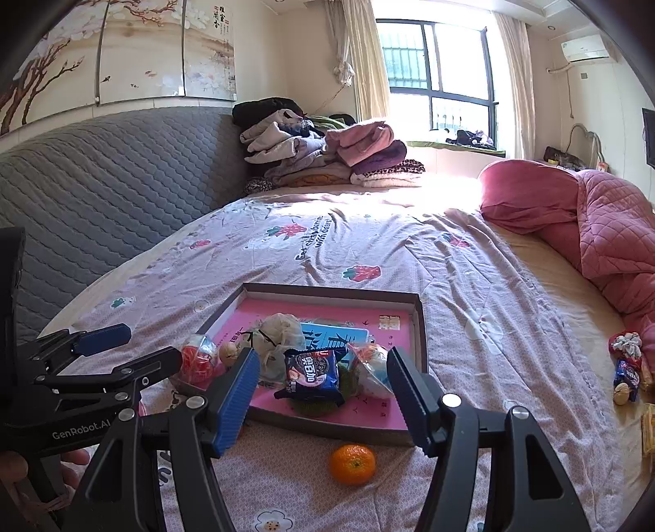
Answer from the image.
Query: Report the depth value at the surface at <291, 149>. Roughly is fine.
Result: 117 centimeters
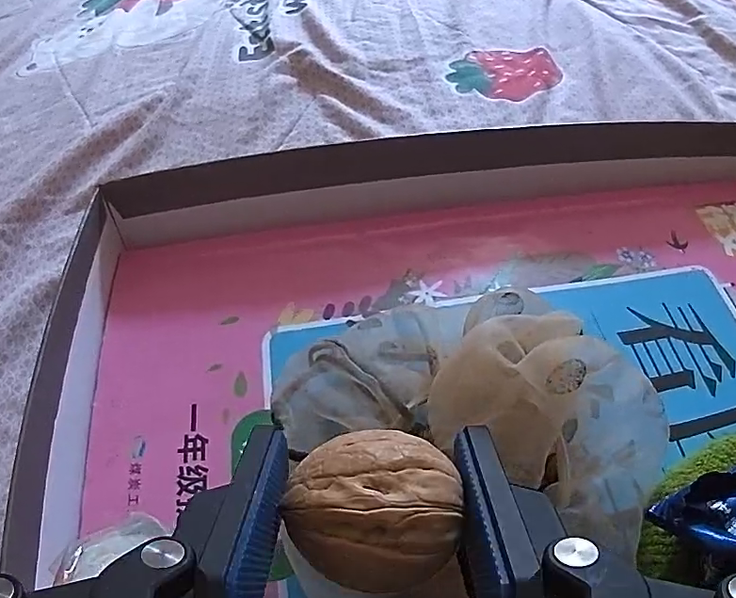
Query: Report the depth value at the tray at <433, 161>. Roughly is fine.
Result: 22 centimeters
